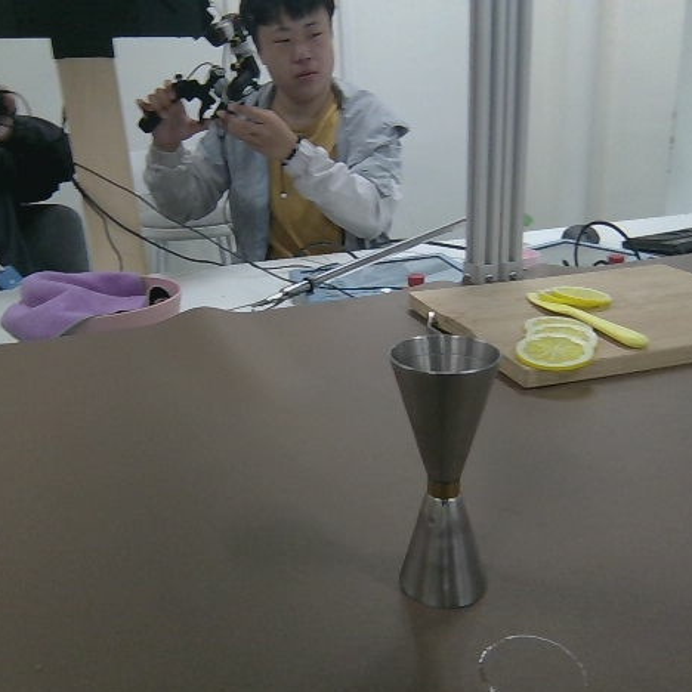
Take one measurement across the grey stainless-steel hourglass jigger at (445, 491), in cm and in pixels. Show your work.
Physical size ~ 12.2 cm
Opposite edges: (445, 336), (445, 606)
Size in the image = 606 - 336 = 270 px
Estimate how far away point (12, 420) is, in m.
0.508
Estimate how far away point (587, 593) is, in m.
0.317
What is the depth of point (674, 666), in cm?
27.5
